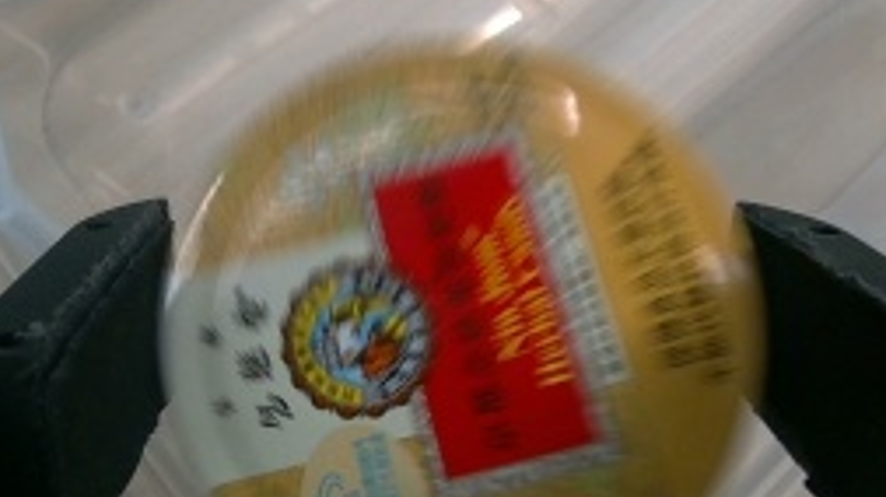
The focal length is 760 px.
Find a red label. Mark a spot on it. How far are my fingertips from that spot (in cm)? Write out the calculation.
Where the fingertips would meet: at (446, 250), depth ≈ 11.4 cm
Red label: at (502, 390), depth ≈ 7.8 cm
Ahead = object depth - fingertip depth = 7.8 - 11.4 = -3.6 cm
Right of the fingertips ≈ 0.3 cm
Down from the fingertips ≈ 1.2 cm
Total distance = √(ahead² + right² + down²) = √((-3.6)² + 0.3² + 1.2²) = 3.8 cm
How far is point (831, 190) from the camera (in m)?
0.209
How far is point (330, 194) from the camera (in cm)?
8.2
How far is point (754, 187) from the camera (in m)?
0.209
